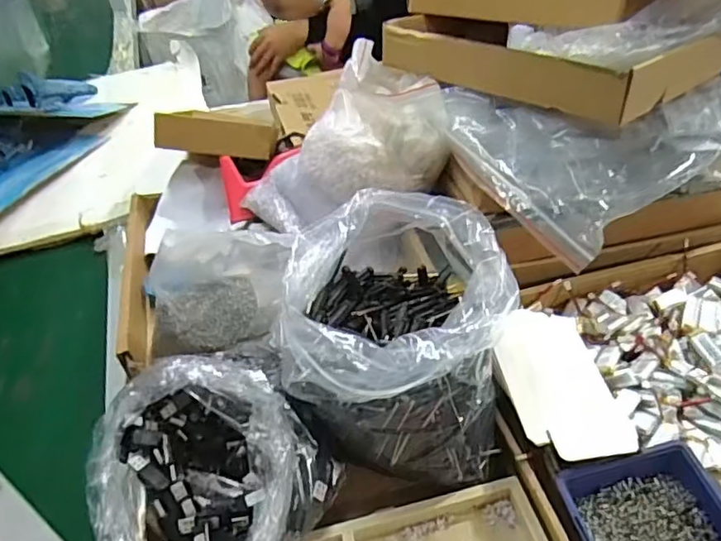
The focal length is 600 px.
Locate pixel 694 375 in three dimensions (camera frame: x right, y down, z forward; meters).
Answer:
(0.327, 0.102, 0.589)

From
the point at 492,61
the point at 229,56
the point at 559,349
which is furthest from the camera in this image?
the point at 229,56

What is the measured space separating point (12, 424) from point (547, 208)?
2.117ft

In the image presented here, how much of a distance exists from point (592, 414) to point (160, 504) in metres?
0.399

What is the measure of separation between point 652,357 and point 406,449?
278 millimetres

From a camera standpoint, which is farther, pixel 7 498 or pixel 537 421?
pixel 537 421

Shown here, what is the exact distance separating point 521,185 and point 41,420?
0.608 m

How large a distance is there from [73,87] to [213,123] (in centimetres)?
50.9

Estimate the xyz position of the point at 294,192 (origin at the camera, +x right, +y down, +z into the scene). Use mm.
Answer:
(-87, -104, 798)

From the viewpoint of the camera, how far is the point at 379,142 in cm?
73.1

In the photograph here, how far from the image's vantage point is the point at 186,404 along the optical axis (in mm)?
587

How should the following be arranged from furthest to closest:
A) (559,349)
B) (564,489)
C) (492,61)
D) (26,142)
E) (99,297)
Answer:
(26,142) → (99,297) → (492,61) → (559,349) → (564,489)

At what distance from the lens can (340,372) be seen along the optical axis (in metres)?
0.466

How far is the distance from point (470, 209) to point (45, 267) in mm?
692

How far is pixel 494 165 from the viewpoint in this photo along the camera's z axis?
26.26 inches

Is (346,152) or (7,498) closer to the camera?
(7,498)

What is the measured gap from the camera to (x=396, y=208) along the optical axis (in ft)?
1.852

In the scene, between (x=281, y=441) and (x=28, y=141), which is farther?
(x=28, y=141)

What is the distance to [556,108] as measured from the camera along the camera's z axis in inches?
26.76

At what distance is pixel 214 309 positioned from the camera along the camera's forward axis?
654 millimetres

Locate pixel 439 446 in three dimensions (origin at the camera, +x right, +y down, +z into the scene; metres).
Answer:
(0.068, 0.152, 0.521)

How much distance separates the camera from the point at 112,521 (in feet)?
1.615

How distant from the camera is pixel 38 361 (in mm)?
763
